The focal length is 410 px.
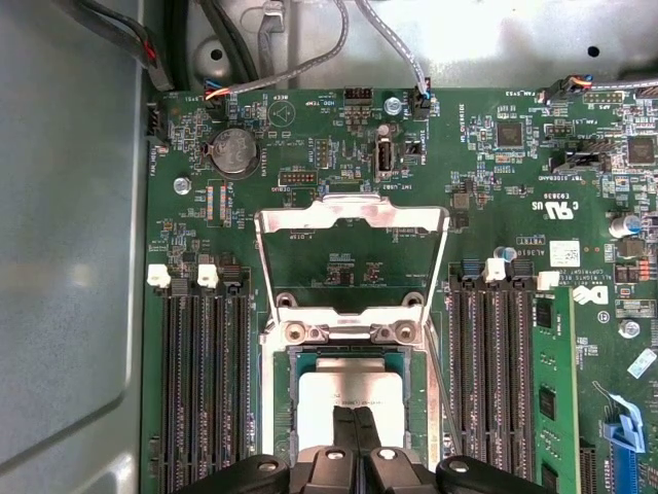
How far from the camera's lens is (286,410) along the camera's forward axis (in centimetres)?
17.3

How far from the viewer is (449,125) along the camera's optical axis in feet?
0.595

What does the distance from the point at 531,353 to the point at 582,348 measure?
1.02 inches

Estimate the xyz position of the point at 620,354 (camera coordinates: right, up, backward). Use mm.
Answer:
(125, -44, -173)

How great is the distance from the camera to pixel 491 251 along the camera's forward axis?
177 mm

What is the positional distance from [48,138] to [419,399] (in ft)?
0.543

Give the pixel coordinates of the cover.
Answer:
(350, 215)

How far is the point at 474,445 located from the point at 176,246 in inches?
6.05

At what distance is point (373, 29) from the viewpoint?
0.654ft

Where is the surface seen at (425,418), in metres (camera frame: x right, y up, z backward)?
(0.041, -0.070, -0.171)

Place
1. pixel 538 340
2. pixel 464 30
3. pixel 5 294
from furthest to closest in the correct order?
pixel 464 30 > pixel 538 340 > pixel 5 294

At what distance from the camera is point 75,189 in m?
0.136

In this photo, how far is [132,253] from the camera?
17.3cm

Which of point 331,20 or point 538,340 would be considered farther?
point 331,20

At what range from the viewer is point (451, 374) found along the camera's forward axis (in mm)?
172

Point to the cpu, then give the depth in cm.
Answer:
(327, 384), 16.6 cm

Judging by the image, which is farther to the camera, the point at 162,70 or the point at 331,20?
the point at 331,20

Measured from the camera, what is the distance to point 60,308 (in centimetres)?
12.9

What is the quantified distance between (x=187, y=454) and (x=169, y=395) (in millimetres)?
26
